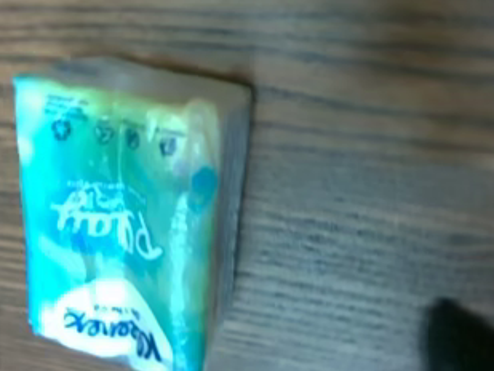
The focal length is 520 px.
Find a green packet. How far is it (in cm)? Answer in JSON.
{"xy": [133, 128], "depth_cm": 10.2}
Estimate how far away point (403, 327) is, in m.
0.14
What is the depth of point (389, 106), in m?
0.12
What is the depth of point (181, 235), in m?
0.11
